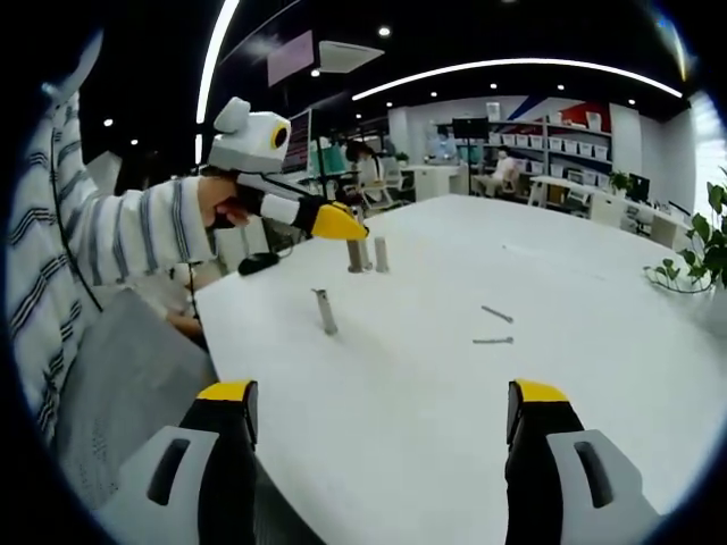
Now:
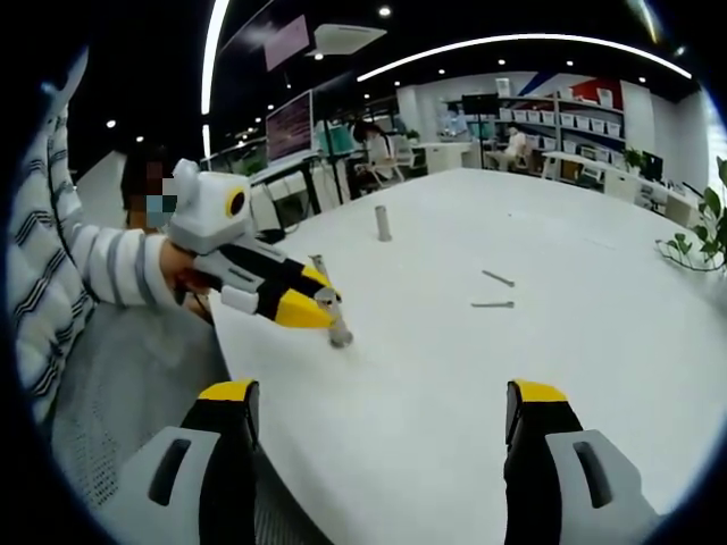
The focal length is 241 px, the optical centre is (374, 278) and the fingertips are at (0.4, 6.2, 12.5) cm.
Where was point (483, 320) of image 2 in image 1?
[483, 355]
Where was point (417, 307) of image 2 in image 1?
[419, 343]
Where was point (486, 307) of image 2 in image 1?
[486, 343]
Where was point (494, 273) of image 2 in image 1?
[493, 308]
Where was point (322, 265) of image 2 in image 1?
[325, 299]
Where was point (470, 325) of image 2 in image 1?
[470, 360]
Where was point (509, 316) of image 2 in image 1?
[508, 350]
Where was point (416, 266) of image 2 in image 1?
[416, 300]
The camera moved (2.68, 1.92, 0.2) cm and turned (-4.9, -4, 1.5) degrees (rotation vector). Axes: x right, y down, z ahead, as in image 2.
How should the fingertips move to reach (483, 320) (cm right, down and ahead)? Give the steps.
Same point in image 1: (483, 355)
Lens distortion: too large to triangulate
Depth by eye ≈ 24.2 cm
Right of the camera ≈ 11.9 cm
Down from the camera ≈ 4.6 cm
From the fingertips = (right, down, depth) - fingertips = (11.9, 4.6, 24.2) - (0.4, 6.2, 12.5) = (11.5, -1.6, 11.7) cm
If I closed now, would that point be between the fingertips? no
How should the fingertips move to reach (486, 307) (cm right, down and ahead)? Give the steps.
Same point in image 1: (486, 343)
Lens distortion: too large to triangulate
Depth by eye ≈ 25.8 cm
Right of the camera ≈ 13.0 cm
Down from the camera ≈ 3.3 cm
From the fingertips = (right, down, depth) - fingertips = (13.0, 3.3, 25.8) - (0.4, 6.2, 12.5) = (12.6, -2.9, 13.3) cm
If I closed now, would that point be between the fingertips? no
